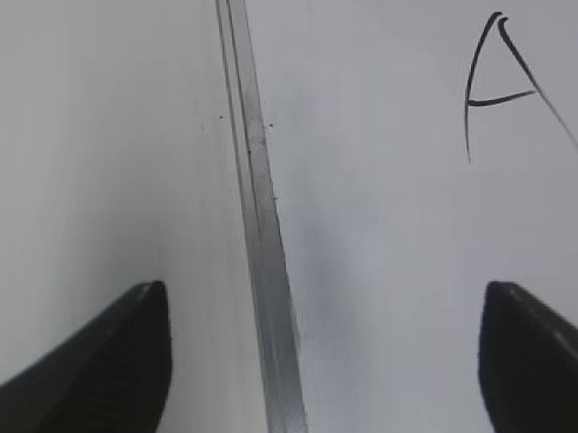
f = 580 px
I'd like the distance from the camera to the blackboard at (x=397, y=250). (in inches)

12.2 inches

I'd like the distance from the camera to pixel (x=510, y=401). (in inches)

4.2 inches

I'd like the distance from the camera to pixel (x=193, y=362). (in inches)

11.8 inches

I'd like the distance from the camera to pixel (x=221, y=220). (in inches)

12.7 inches

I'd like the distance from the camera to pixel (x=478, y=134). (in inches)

13.0 inches

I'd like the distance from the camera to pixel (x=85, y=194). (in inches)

12.9 inches

